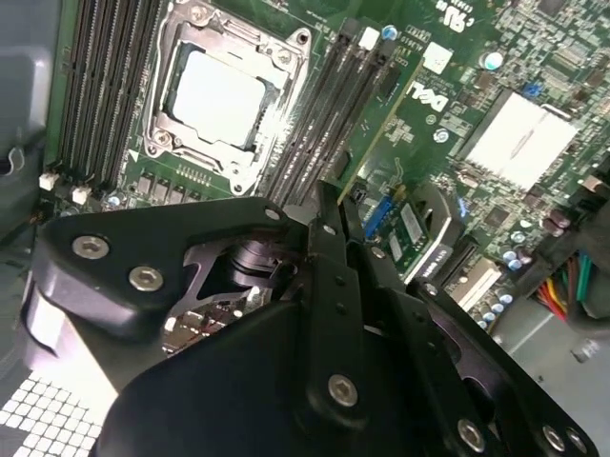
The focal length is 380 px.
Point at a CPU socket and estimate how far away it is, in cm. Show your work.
Location: (227, 81)
Opposite edges: (204, 167), (241, 20)
Apparent size = √((241 − 204)² + (167 − 20)²) = 152 px
True size ≈ 8.3 cm
Distance from the camera = focal length × true size / apparent size = 380 × 8.3 / 152 = 20.8 cm
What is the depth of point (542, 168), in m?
0.21
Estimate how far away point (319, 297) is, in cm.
8.4
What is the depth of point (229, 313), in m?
0.28
